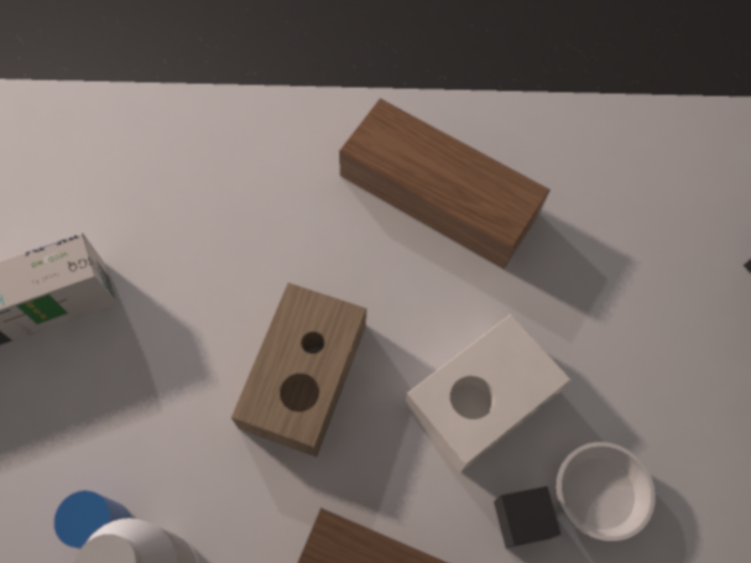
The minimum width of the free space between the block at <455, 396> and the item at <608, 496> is 0.035 meters.
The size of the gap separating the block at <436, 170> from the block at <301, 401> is 0.090 meters.
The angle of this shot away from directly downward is 23°.
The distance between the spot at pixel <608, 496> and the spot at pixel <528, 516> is 0.065 meters.
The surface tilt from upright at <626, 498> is 90°.
